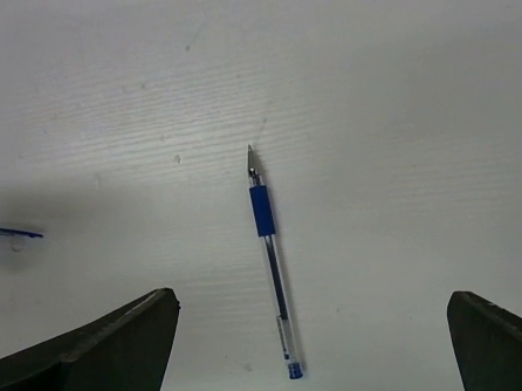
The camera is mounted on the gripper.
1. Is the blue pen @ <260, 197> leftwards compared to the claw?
yes
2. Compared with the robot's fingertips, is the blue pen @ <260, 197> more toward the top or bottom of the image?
top
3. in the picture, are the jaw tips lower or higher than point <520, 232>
lower
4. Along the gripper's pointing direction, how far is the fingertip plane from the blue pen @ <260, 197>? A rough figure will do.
11 centimeters
